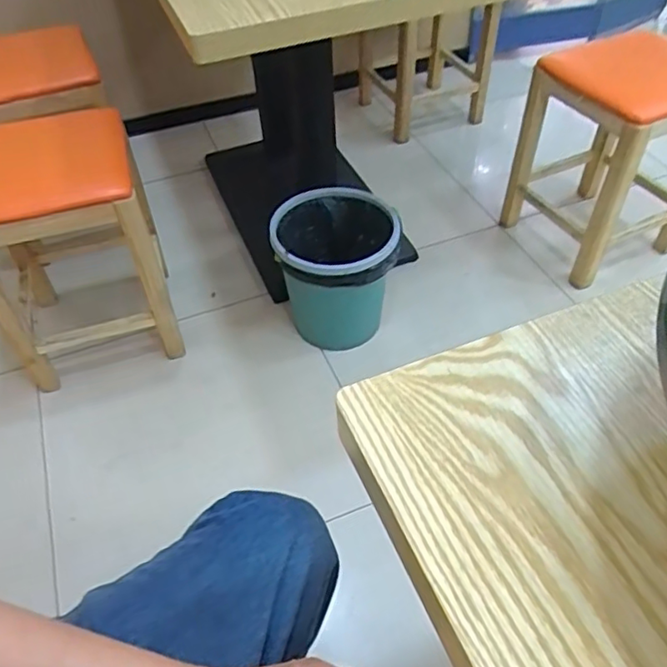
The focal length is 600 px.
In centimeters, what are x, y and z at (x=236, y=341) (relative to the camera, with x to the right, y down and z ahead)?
(-22.0, 1.8, 135.3)

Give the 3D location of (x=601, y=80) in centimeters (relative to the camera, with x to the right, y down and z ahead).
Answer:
(64.2, -60.6, 143.4)

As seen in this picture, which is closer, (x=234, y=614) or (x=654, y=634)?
(x=654, y=634)

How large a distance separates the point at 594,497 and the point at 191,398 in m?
1.045

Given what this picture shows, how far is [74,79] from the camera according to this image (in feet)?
4.231

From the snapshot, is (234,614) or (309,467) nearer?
(234,614)

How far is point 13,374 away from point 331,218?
0.761 metres

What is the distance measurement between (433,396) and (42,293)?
1283 millimetres

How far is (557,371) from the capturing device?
356 mm

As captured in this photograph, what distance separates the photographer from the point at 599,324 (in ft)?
1.245

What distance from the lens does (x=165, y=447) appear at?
1.187 meters

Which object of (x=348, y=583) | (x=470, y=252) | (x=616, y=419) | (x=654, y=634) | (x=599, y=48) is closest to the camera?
(x=654, y=634)

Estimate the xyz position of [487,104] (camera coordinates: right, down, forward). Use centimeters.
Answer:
(55.3, -82.3, 215.2)

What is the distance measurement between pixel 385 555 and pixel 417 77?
1.958 meters

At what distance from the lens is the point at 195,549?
0.512m

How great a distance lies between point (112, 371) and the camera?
1.302m

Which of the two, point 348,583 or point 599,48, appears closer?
point 348,583

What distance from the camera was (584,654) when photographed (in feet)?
0.825

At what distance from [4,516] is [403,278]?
1.097m

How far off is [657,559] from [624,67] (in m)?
1.465

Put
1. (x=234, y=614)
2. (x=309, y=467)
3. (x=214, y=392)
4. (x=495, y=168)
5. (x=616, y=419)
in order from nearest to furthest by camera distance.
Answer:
(x=616, y=419) → (x=234, y=614) → (x=309, y=467) → (x=214, y=392) → (x=495, y=168)

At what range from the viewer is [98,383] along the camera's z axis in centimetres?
128.4

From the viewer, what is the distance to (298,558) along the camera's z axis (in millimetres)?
522
